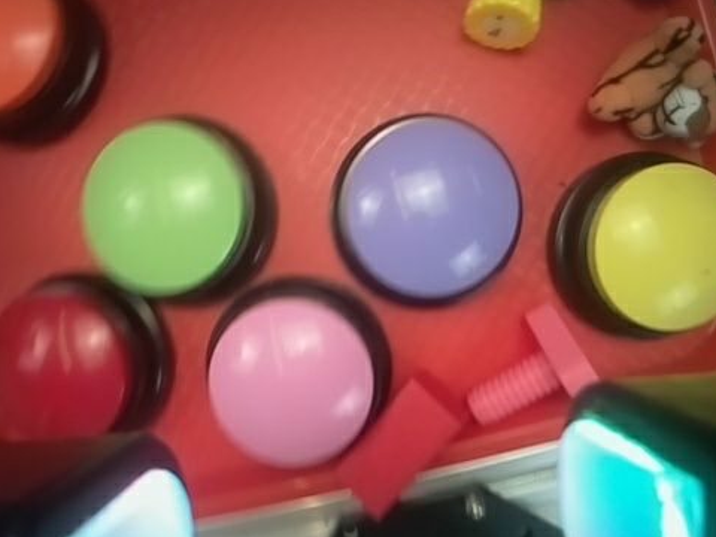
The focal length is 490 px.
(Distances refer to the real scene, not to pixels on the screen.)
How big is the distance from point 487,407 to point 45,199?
0.23 metres

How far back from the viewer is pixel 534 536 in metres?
0.21

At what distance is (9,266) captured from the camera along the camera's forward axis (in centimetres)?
24.3

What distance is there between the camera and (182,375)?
9.43 inches

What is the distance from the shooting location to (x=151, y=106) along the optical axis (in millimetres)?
238

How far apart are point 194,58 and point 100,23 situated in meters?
0.05

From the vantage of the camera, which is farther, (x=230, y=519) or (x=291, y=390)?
(x=230, y=519)

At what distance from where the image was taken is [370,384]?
20.6 centimetres

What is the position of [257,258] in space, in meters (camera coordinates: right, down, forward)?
(-0.047, -0.005, 0.231)

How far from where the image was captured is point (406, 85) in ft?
0.76

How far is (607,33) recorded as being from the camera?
0.23 m

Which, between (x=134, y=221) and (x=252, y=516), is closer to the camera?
(x=134, y=221)

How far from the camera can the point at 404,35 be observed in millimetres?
233

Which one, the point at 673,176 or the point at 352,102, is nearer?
the point at 673,176

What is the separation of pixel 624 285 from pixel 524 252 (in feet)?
0.16

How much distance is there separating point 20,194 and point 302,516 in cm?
21.2

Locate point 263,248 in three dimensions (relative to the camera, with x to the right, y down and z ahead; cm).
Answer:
(-4.4, -0.9, 23.0)

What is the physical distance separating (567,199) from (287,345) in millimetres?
140

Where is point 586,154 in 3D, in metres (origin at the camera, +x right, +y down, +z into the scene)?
(0.108, -0.054, 0.228)

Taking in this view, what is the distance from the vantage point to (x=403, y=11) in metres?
0.23

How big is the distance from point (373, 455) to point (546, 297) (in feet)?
0.36
